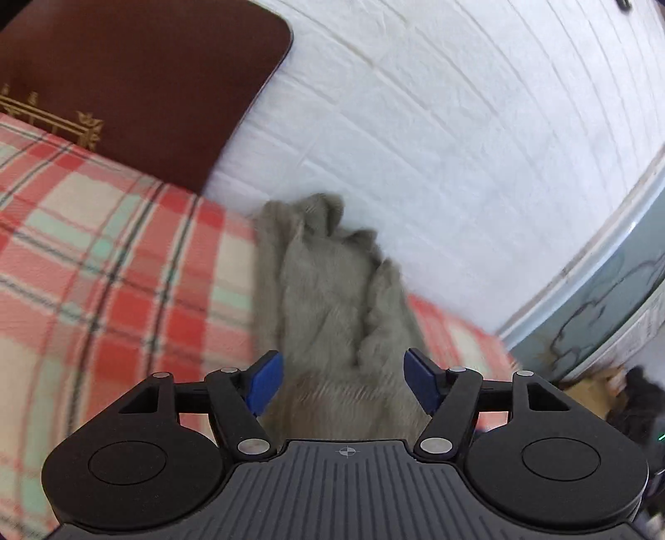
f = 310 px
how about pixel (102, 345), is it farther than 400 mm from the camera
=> no
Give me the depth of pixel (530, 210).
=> roughly 52.5 cm
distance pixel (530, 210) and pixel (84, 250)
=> roughly 68.9 cm
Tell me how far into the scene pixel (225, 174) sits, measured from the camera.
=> roughly 38.6 cm
